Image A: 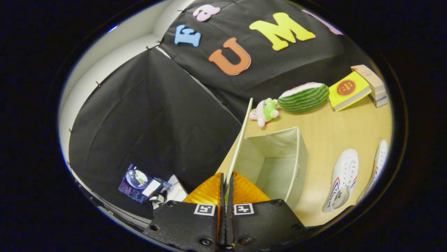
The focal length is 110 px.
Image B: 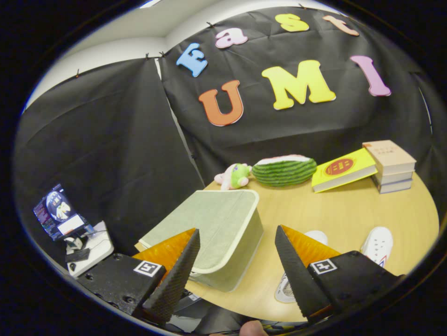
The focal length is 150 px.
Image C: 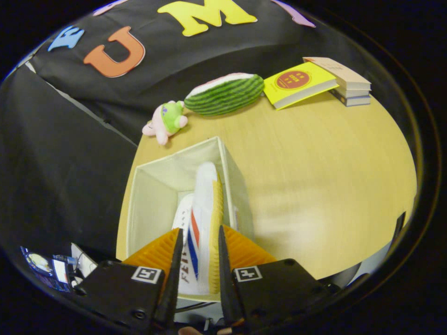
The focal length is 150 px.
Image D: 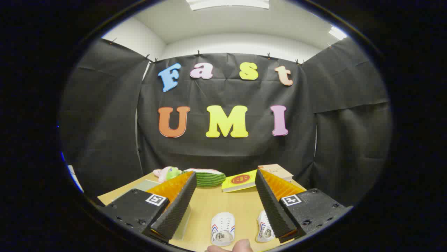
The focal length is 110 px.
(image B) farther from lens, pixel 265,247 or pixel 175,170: pixel 175,170
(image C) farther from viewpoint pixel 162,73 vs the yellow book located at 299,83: pixel 162,73
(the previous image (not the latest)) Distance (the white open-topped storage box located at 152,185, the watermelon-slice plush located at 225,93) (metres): 0.384
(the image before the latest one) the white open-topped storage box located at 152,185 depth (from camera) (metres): 0.326
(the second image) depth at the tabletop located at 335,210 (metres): 0.382
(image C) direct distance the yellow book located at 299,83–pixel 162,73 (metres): 0.579
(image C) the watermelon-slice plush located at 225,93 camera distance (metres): 0.425
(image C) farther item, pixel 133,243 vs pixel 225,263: pixel 133,243
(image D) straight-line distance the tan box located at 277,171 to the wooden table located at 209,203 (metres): 0.468
